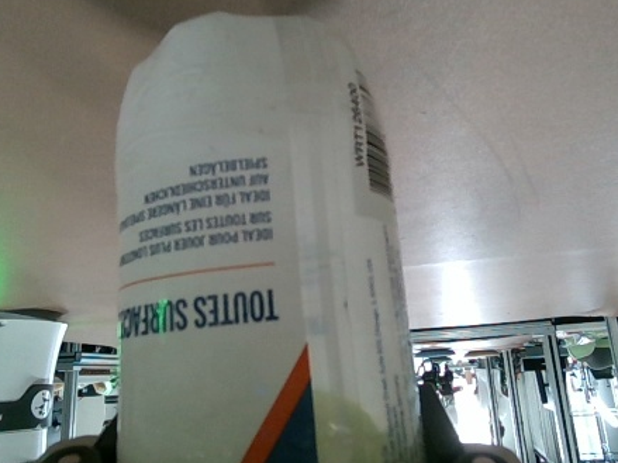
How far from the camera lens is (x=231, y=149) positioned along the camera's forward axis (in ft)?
0.39

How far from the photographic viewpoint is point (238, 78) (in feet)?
0.40

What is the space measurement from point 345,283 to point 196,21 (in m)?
0.07

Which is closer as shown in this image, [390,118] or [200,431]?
[200,431]

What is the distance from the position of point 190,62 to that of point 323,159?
3.8 cm

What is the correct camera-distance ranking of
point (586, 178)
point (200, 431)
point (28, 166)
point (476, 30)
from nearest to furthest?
point (200, 431) < point (476, 30) < point (28, 166) < point (586, 178)

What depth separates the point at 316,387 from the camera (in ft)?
0.36

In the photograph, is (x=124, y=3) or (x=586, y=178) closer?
(x=124, y=3)

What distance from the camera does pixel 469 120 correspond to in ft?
0.82

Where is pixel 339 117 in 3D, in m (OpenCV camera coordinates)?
(0.007, -0.026, 0.126)

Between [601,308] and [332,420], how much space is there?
1159mm

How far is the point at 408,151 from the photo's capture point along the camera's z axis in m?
0.28

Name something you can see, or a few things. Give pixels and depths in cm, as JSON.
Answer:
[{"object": "labelled can", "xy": [255, 322], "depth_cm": 11.0}]

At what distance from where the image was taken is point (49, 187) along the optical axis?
12.16 inches

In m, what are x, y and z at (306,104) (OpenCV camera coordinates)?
(-0.001, -0.029, 0.123)

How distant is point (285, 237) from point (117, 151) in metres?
0.05

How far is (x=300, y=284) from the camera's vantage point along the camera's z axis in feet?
0.37

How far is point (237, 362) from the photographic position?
108 mm
